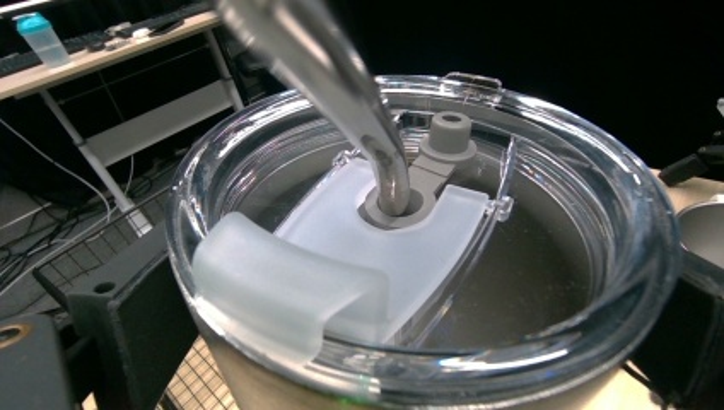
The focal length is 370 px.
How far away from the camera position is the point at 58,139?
163.0cm

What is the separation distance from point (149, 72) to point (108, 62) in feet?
1.597

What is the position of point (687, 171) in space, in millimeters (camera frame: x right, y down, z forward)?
(377, -38, 422)

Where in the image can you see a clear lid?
(528,257)

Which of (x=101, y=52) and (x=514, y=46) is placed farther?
(x=101, y=52)

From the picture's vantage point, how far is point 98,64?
123.3 centimetres

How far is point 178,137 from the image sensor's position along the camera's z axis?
2.122 meters

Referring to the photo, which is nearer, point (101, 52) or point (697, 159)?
point (697, 159)

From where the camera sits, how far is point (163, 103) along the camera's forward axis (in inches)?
70.49

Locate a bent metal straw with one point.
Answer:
(342, 77)

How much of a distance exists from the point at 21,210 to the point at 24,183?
193 mm

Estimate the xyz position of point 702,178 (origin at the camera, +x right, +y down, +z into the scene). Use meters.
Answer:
(0.424, -0.032, 0.455)

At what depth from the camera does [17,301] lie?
143.9cm

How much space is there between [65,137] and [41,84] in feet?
1.869

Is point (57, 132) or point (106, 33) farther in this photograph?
point (57, 132)

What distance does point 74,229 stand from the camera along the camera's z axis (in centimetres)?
178.4

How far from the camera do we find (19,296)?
4.793 ft

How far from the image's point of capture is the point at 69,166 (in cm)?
171.3

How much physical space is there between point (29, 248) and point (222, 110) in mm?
1110
